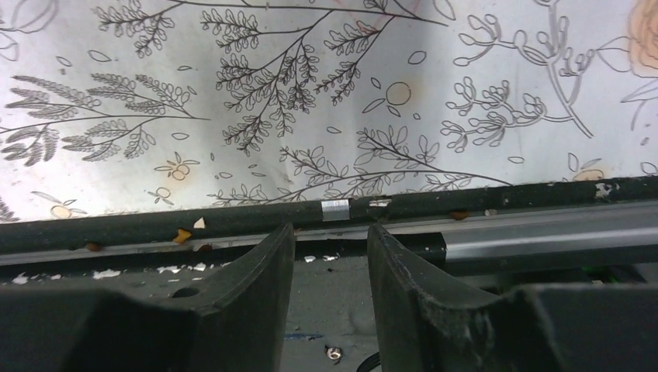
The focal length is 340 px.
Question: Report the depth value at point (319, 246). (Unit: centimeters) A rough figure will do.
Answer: ~17 centimeters

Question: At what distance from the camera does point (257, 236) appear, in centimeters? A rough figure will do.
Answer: ~18 centimeters

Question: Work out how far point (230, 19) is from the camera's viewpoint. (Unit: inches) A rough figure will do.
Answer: ~4 inches

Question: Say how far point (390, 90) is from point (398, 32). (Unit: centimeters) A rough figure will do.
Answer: ~2 centimeters

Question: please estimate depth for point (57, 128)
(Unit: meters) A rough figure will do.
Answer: ~0.13 meters

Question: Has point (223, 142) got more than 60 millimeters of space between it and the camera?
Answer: yes

